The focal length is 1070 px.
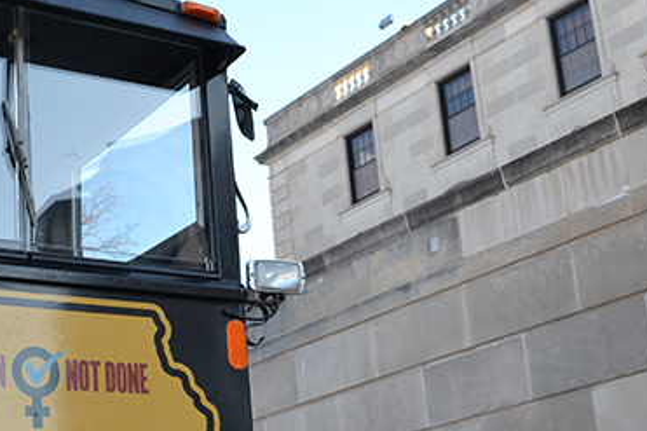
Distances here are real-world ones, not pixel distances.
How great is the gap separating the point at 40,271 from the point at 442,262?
11.2 meters

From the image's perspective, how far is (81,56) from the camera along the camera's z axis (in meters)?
4.28

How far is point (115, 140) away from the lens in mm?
4338

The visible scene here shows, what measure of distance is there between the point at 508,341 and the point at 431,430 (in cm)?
171

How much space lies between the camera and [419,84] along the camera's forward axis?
2128cm

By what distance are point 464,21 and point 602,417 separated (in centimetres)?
1052

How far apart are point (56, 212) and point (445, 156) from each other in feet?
55.4

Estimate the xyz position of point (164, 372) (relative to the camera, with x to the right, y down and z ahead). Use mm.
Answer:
(-603, 595, 4017)

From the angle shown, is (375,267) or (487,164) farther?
(487,164)

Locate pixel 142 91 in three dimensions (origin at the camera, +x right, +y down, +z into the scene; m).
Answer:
(-0.76, -0.52, 4.51)

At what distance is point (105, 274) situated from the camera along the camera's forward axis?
3961 millimetres

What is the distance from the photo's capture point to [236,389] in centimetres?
420

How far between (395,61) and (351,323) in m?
7.86

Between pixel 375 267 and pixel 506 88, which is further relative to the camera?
pixel 506 88

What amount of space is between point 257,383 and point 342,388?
2.13 metres

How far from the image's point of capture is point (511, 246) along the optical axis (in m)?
13.6

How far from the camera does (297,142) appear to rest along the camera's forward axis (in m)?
23.1

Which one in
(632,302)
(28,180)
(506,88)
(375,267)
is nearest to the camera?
(28,180)

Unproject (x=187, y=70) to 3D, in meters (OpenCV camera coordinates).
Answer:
(-0.58, -0.62, 4.61)

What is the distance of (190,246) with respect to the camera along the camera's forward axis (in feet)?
14.3

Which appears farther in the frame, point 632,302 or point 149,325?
point 632,302

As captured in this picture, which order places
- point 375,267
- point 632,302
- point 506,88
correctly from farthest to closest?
point 506,88 → point 375,267 → point 632,302

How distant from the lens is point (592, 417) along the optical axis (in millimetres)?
12322
